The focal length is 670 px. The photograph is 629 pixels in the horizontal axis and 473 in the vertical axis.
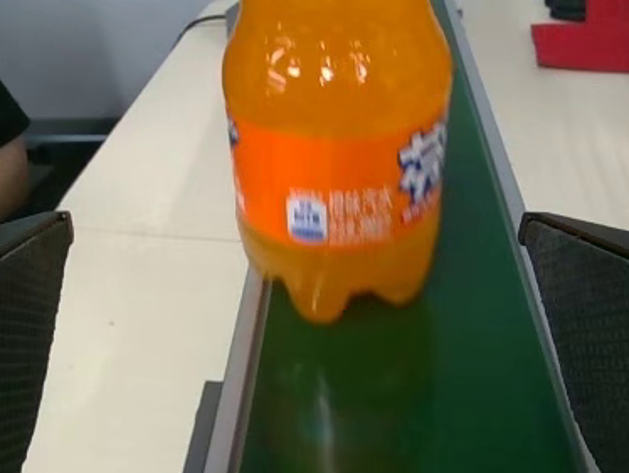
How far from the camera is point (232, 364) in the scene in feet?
0.625

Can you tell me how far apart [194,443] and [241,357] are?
0.028 m

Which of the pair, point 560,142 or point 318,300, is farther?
point 560,142

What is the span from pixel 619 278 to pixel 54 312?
7.3cm

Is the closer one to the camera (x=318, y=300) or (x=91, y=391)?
(x=318, y=300)

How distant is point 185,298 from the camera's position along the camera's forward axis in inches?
13.38

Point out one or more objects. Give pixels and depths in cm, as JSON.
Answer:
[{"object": "orange soda bottle", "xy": [337, 56], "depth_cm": 15.6}]

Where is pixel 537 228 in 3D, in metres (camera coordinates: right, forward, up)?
(0.033, 0.104, 0.001)

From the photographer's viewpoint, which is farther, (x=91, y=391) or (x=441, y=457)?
(x=91, y=391)

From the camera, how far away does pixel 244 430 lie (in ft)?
0.570

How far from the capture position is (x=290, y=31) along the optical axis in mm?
157

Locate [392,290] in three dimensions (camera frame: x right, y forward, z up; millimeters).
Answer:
(22, 195, -15)

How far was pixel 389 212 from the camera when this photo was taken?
178mm

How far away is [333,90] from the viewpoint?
0.161 m

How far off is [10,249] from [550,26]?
0.547 meters

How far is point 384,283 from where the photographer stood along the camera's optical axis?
0.628 feet

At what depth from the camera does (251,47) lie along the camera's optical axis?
0.169 meters

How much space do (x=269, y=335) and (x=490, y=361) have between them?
0.060 m
